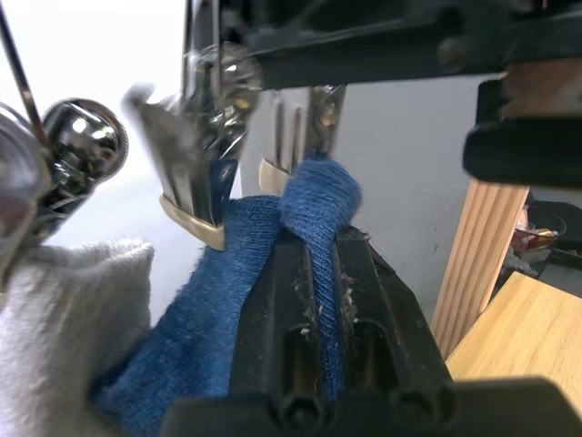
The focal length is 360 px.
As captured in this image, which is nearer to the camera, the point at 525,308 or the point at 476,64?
the point at 476,64

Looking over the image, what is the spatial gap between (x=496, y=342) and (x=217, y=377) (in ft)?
1.051

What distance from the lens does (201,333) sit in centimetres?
9.6

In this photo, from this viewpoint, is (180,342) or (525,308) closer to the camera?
(180,342)

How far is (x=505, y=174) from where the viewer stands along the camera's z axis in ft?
0.267

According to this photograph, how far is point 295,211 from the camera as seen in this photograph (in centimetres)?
8.8

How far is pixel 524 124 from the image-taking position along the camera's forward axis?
3.02 inches

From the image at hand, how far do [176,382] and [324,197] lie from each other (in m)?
0.061

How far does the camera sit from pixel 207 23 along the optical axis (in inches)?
3.21

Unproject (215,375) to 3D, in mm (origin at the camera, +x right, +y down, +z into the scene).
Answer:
(-19, 40, 88)

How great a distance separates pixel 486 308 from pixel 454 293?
0.118 ft

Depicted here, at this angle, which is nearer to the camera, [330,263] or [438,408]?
[438,408]

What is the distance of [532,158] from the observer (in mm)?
76

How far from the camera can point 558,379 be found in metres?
0.288

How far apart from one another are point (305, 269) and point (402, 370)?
27 mm

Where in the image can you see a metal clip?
(300, 127)

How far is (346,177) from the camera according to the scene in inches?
3.72

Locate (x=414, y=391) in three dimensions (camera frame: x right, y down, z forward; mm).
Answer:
(18, 26, 51)
